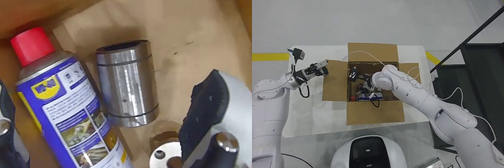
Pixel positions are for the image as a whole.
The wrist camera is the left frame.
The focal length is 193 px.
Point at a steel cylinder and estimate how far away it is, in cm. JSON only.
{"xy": [127, 83], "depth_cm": 15.7}
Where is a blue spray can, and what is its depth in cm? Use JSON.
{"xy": [72, 108], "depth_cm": 16.3}
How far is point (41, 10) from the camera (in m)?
0.150
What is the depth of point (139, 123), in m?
0.165
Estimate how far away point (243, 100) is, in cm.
7.1
